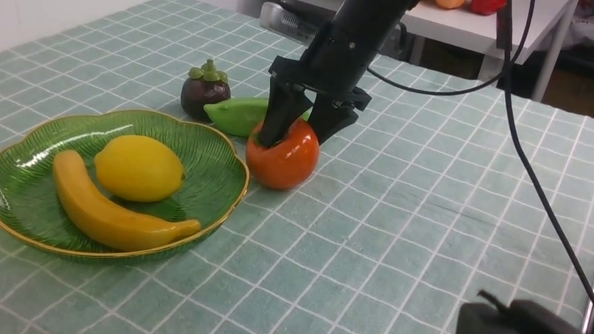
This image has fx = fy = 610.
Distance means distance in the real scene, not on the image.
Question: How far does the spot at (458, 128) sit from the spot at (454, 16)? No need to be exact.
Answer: 0.44 meters.

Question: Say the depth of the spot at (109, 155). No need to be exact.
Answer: 0.59 meters.

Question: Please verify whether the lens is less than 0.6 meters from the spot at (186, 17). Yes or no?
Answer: No.

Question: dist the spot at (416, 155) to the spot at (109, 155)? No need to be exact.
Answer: 0.40 meters.

